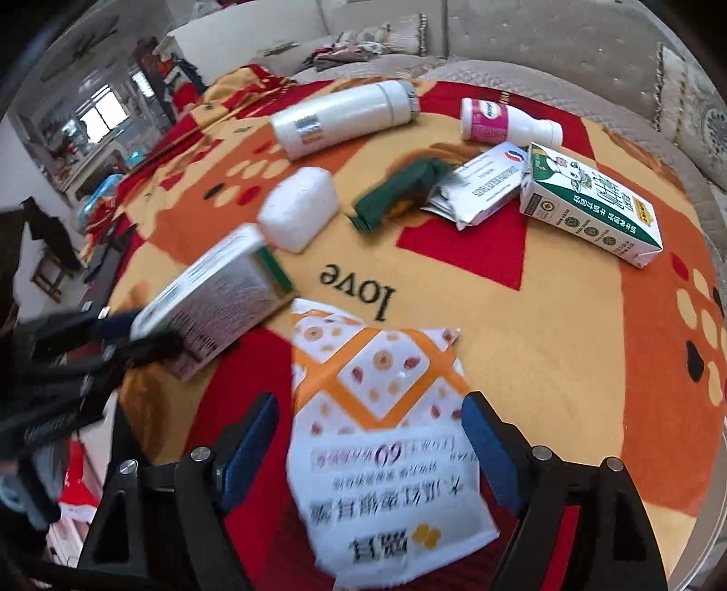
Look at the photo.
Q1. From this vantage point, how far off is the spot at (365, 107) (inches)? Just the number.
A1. 10.1

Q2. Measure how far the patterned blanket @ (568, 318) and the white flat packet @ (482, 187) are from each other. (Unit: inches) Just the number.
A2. 4.7

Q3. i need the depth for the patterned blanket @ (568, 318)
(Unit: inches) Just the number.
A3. 5.8

